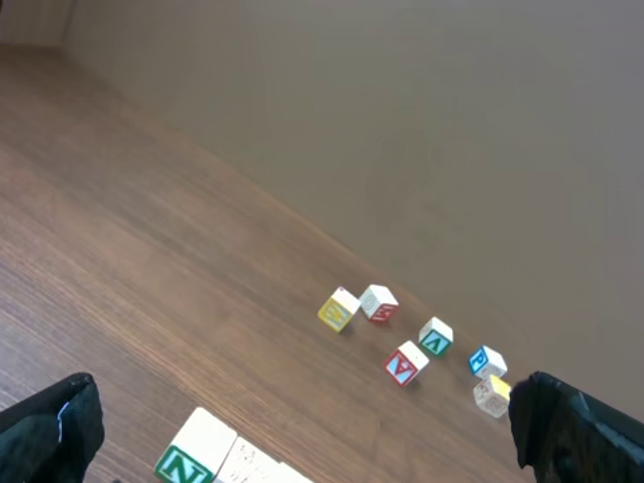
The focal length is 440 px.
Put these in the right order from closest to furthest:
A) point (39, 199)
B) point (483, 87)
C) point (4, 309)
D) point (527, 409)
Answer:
point (527, 409) < point (4, 309) < point (39, 199) < point (483, 87)

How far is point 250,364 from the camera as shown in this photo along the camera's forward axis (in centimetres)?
34.5

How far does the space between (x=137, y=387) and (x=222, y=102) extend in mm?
445

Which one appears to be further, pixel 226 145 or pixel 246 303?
pixel 226 145

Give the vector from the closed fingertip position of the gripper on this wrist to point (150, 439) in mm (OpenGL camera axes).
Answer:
(-98, -82, -158)

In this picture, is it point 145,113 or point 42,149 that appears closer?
point 42,149

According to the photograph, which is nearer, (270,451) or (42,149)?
(270,451)

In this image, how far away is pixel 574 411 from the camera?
0.08m

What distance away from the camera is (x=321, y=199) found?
2.055 ft

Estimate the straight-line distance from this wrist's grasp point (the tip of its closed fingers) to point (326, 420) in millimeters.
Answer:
271

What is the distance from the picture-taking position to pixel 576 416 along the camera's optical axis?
0.256 ft

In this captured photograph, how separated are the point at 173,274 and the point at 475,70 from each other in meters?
0.42

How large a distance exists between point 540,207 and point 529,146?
0.262ft

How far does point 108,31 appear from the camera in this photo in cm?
61.5

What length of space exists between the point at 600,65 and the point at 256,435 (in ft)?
1.73

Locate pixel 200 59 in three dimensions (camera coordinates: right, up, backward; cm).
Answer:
(-16.8, 25.2, -59.8)

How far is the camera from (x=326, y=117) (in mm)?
585

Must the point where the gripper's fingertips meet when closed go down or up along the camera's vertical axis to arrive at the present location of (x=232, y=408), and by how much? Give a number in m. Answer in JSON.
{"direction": "down", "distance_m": 0.083}

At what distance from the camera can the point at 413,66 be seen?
1.769 feet

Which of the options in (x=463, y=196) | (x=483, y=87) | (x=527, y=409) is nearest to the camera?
(x=527, y=409)

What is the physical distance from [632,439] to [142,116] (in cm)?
65.1

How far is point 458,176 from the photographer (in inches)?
22.52

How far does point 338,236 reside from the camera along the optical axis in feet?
2.10

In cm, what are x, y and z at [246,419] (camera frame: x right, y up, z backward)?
(-5.3, -12.4, -30.2)

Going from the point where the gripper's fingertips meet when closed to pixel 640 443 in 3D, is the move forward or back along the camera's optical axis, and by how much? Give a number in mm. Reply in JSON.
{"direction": "back", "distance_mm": 30}

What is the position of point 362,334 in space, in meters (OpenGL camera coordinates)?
(0.044, -0.102, -0.477)

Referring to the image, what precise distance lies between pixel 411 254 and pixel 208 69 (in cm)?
38.4
